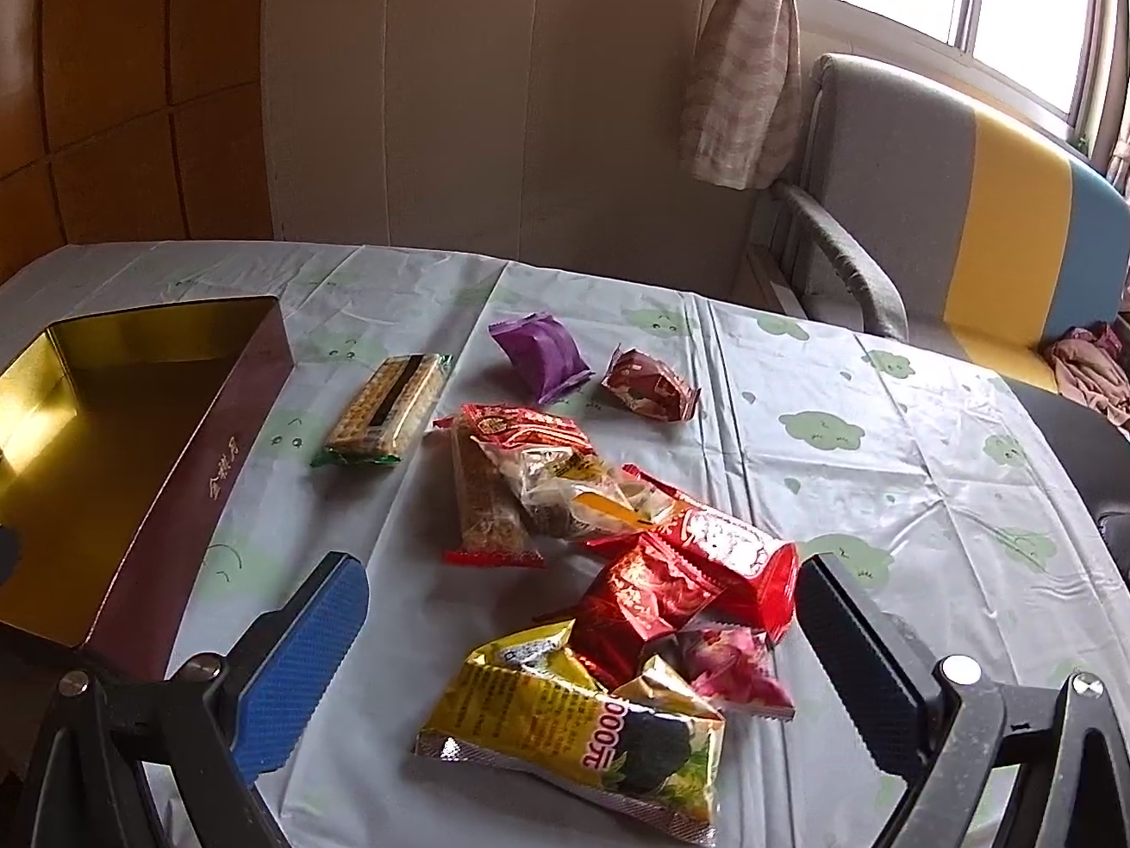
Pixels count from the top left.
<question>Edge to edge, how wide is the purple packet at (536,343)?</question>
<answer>It measures about 42 mm.</answer>
